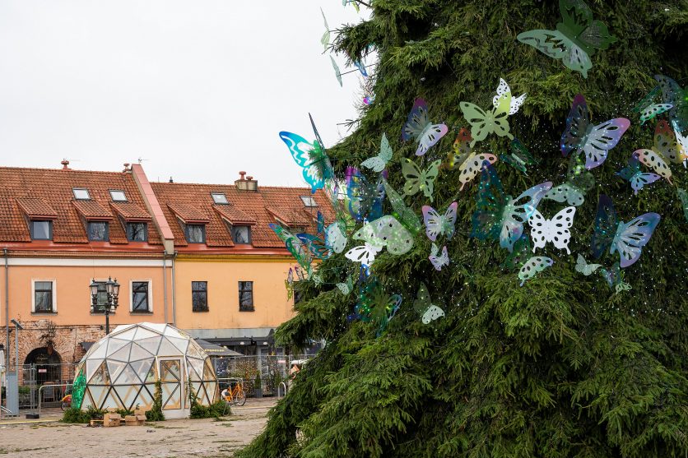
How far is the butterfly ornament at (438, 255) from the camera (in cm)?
1054.7
